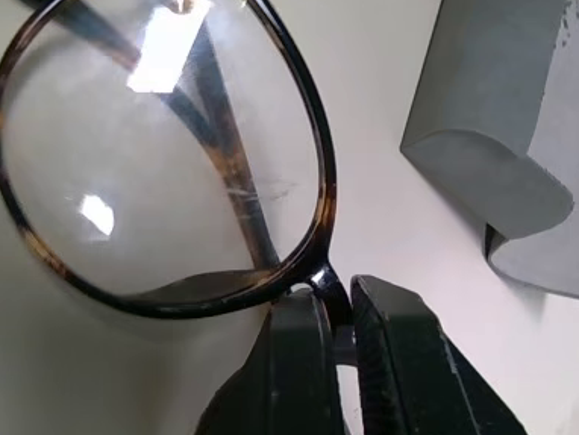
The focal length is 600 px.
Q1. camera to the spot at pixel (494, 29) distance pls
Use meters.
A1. 0.166 meters

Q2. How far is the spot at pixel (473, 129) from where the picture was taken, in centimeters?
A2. 15.7 centimeters

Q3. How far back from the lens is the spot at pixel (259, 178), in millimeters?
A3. 120 millimeters

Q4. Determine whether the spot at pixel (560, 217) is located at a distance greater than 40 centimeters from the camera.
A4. no

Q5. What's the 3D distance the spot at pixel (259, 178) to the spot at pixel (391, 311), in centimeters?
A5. 4.9 centimeters

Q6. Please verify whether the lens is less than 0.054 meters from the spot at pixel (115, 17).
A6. no

